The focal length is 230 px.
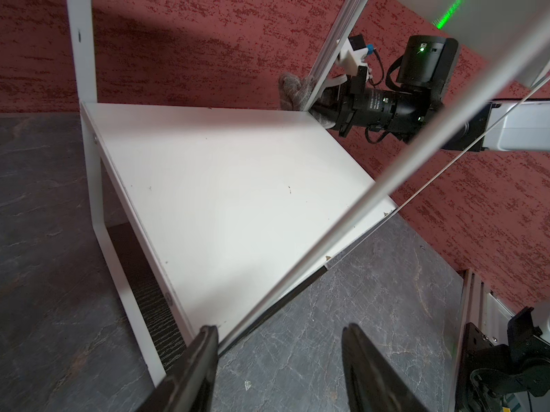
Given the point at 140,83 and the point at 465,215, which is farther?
the point at 465,215

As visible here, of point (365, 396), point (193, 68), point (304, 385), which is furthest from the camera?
point (193, 68)

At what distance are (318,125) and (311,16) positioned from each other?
1.450 feet

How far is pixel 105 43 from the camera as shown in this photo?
1.264 feet

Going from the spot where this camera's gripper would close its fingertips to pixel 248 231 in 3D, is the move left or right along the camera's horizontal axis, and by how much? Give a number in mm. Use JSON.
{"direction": "left", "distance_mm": 22}

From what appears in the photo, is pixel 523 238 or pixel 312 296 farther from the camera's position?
pixel 523 238

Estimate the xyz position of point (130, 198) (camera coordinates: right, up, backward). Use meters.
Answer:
(-0.092, 0.005, -0.150)

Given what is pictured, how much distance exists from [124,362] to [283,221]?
0.212 metres

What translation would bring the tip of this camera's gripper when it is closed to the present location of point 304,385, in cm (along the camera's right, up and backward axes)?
(3.5, -16.3, -19.8)

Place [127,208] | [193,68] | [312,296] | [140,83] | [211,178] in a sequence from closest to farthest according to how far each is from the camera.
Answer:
[127,208]
[211,178]
[312,296]
[140,83]
[193,68]

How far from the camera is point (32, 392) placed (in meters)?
0.202

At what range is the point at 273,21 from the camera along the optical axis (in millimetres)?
556

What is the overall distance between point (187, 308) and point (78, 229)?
0.843ft

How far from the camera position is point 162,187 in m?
0.164

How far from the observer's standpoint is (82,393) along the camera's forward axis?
0.213m

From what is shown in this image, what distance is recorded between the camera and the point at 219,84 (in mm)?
586

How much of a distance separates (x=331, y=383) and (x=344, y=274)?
173 millimetres

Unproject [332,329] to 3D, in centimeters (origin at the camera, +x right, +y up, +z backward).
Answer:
(9.1, -18.0, -35.9)

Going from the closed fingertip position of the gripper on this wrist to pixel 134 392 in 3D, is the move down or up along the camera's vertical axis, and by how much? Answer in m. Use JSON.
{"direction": "down", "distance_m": 0.119}

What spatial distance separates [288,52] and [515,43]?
0.722 m

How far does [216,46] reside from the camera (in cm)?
50.8

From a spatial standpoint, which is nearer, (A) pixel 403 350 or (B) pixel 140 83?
(A) pixel 403 350

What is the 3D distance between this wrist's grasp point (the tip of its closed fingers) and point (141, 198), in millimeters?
119

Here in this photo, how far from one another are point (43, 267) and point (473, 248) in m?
0.894

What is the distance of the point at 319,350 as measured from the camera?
1.081ft

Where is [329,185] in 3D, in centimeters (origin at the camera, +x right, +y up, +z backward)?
(6.3, 2.2, -26.4)

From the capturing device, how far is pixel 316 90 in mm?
378
